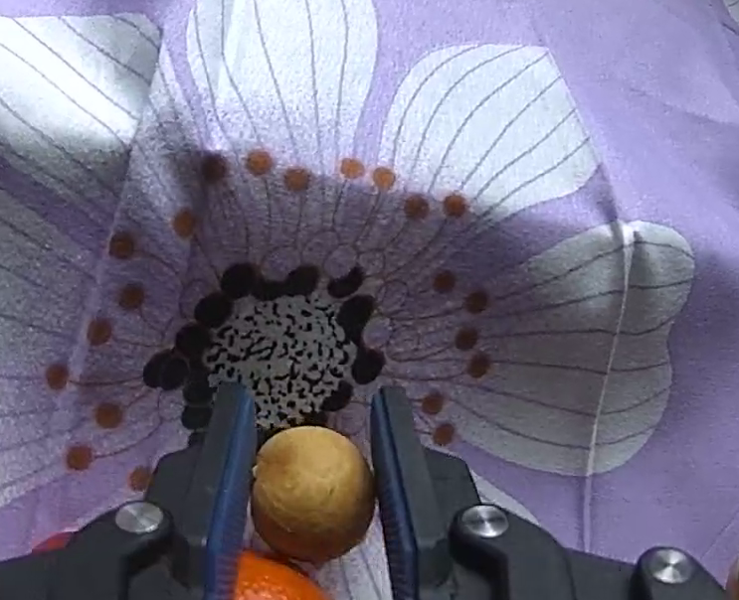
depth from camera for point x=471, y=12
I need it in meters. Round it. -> 0.19 meters.
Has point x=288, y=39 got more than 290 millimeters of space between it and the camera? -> Nope.
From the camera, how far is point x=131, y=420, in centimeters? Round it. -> 12 centimeters.
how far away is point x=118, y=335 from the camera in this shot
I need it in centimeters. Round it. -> 12 centimeters.
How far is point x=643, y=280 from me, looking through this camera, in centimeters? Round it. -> 16 centimeters.
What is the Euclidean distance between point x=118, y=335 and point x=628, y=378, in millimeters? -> 134 millimeters.
